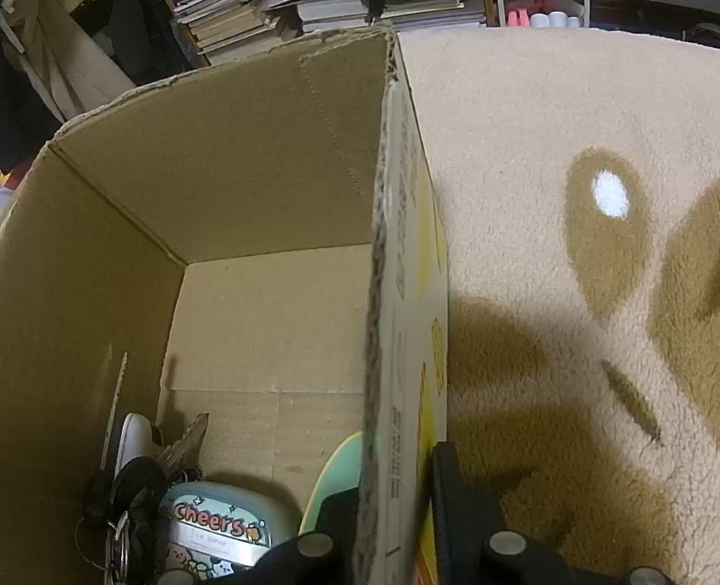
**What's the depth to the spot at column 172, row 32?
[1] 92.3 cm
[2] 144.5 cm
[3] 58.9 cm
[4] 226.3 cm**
[1] 92.3 cm

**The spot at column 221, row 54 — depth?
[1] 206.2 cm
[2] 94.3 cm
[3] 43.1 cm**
[2] 94.3 cm

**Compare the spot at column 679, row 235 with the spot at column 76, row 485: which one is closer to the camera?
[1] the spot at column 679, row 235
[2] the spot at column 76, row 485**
[2] the spot at column 76, row 485

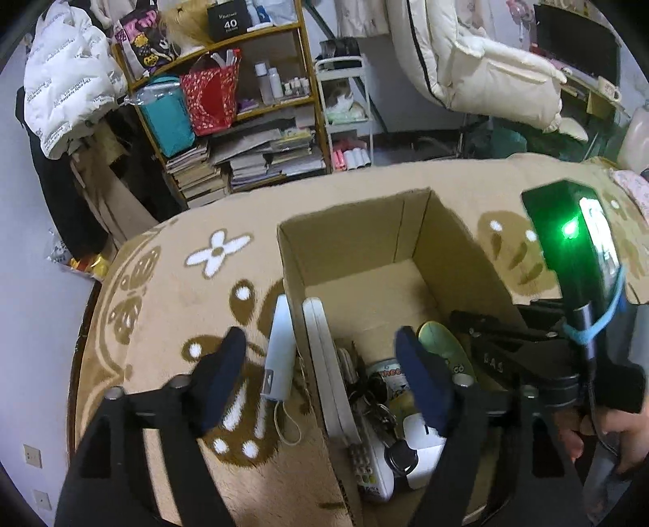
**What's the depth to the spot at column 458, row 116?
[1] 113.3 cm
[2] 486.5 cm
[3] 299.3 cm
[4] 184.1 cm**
[1] 113.3 cm

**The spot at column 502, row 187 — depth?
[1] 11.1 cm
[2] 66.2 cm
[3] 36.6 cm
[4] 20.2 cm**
[3] 36.6 cm

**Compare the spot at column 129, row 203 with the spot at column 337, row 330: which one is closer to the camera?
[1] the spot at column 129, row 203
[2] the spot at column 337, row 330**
[2] the spot at column 337, row 330

